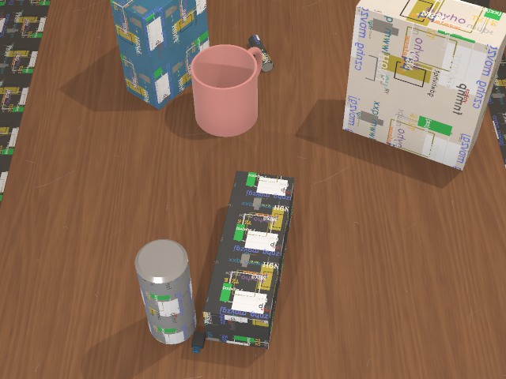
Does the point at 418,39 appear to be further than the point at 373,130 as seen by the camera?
No

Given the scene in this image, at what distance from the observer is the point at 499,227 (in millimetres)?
968

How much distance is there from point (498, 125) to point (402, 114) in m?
1.24

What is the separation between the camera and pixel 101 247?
0.96 meters

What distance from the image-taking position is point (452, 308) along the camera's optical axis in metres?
0.90

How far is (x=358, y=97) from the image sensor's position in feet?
3.34

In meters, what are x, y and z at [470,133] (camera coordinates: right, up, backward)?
(0.269, 0.069, -0.973)

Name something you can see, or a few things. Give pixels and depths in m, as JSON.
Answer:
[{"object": "plug", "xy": [198, 341], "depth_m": 0.866}, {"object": "battery", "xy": [266, 58], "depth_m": 1.142}]

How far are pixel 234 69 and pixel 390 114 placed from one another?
22.6 centimetres

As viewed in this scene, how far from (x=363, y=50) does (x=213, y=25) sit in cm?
33.6

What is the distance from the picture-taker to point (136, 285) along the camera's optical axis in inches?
36.26

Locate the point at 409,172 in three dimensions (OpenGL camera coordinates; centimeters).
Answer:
(20.4, 2.2, -102.5)

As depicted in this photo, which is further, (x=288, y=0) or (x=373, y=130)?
(x=288, y=0)

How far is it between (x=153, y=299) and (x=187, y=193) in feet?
0.78

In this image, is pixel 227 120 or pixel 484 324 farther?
pixel 227 120

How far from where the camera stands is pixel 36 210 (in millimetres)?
993

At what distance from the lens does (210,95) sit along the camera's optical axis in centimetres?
101.3

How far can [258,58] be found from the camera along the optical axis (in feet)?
3.57
